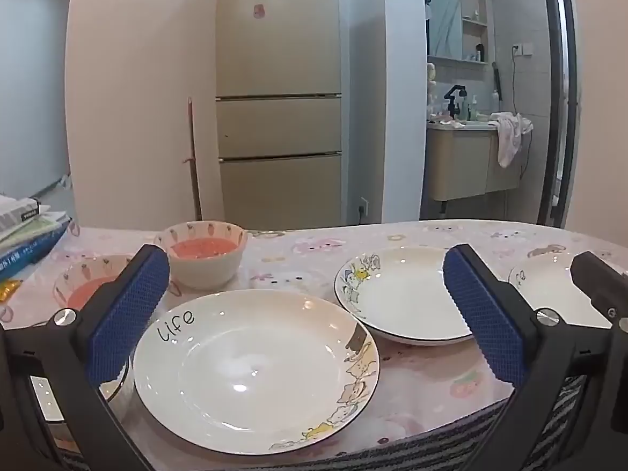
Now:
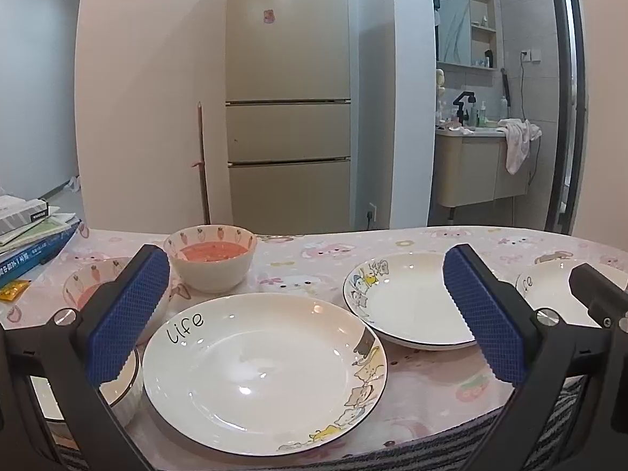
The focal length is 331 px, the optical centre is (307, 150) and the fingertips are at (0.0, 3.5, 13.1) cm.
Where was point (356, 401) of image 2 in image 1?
[349, 398]
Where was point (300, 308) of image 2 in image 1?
[291, 304]
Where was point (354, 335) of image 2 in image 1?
[346, 331]
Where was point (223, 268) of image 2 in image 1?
[213, 264]
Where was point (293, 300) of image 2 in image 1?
[284, 296]
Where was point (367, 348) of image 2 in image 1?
[359, 344]
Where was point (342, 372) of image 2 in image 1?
[334, 369]
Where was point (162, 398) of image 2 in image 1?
[153, 397]
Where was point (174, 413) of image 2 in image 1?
[165, 412]
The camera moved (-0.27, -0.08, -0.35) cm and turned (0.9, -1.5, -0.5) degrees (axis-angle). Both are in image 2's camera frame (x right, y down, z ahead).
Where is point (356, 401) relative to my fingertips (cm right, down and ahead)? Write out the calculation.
Same point in image 1: (349, 398)
Lens distortion: too large to triangulate
Depth: about 20.0 cm
Right of the camera: about 3.9 cm
Down from the camera: about 19.5 cm
From the fingertips = (right, down, depth) - fingertips = (3.9, 19.5, 20.0) - (0.0, 3.5, 13.1) = (3.9, 16.0, 6.9) cm
Between the fingers? no
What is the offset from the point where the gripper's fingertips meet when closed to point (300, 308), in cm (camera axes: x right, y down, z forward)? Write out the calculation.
Same point in image 1: (291, 304)
Lens distortion: too large to triangulate
Depth: about 31.7 cm
Right of the camera: about -0.7 cm
Down from the camera: about 16.5 cm
From the fingertips = (right, down, depth) - fingertips = (-0.7, 16.5, 31.7) - (0.0, 3.5, 13.1) = (-0.7, 13.0, 18.6) cm
Between the fingers? no
